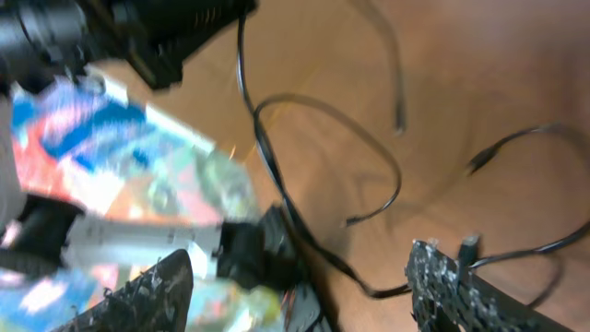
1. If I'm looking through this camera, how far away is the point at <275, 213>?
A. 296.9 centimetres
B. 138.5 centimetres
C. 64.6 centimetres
C
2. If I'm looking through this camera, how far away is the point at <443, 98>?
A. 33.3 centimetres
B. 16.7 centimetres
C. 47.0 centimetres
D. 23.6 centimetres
C
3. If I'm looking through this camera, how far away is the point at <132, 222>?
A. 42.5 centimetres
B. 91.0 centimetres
A
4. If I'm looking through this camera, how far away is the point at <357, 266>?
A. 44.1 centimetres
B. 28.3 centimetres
A
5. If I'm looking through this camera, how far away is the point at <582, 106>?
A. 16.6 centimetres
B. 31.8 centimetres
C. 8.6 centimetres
B
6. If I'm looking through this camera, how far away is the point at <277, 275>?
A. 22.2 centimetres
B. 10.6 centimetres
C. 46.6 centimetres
C
